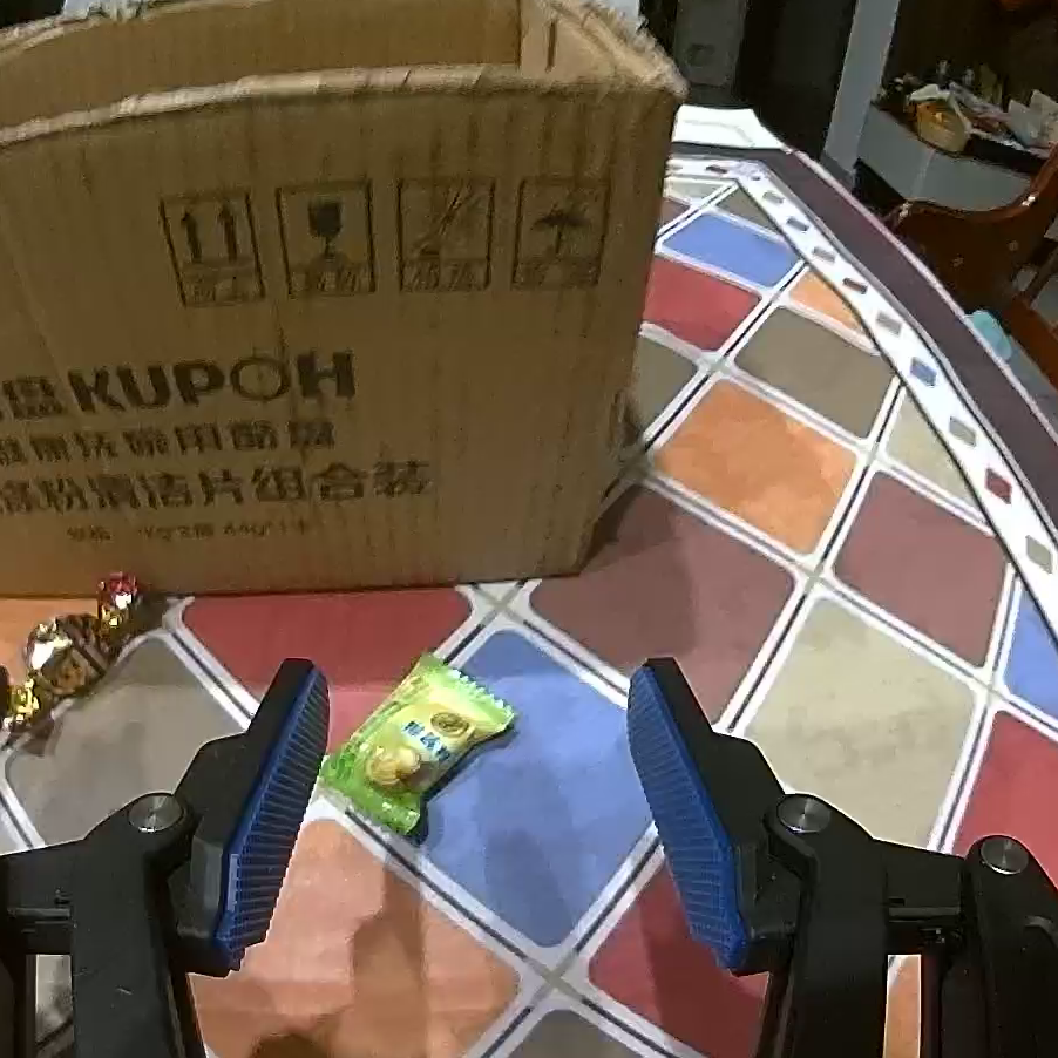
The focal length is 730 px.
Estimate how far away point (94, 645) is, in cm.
18.7
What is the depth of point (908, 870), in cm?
6.9
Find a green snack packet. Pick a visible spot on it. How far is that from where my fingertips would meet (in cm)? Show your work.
Where the fingertips would meet: at (483, 679), depth ≈ 12.9 cm
Green snack packet: at (438, 711), depth ≈ 18.0 cm
Forward = object depth − fingertip depth = 18.0 − 12.9 = 5.1 cm
Right of the fingertips ≈ -1.1 cm
Down from the fingertips ≈ 2.3 cm
Straight-line distance = √(forward² + right² + down²) = √(5.1² + (-1.1)² + 2.3²) = 5.7 cm
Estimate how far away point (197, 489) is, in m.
0.172
